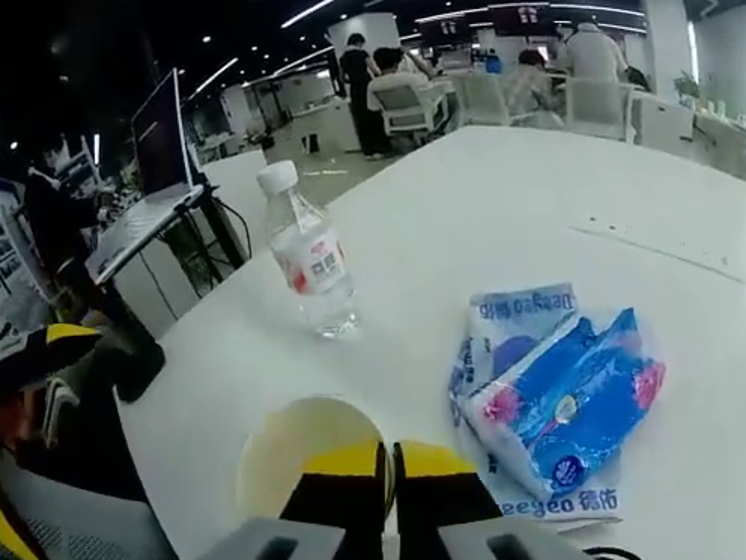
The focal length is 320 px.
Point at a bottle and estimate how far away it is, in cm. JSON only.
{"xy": [304, 243], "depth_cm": 25.0}
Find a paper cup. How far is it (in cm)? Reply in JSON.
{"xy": [315, 425], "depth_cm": 12.8}
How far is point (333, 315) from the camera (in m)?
0.310
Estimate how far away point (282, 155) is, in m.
4.545
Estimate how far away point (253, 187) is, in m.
1.764
